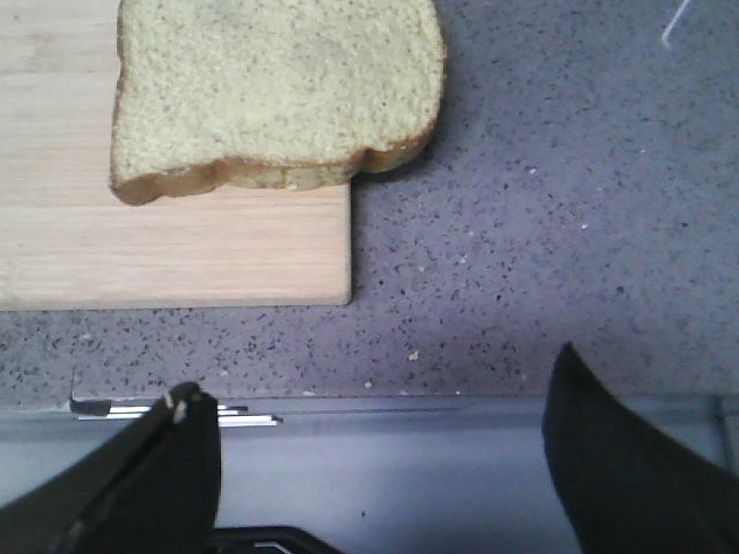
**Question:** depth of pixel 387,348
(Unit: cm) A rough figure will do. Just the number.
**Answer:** 24

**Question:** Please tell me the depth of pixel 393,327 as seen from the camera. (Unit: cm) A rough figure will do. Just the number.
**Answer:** 25

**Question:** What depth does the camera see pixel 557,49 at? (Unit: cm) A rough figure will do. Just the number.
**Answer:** 29

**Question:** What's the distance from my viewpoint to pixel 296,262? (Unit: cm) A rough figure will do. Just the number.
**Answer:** 24

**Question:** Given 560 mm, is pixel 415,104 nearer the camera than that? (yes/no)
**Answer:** Yes.

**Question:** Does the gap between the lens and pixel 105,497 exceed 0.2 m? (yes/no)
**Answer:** No.

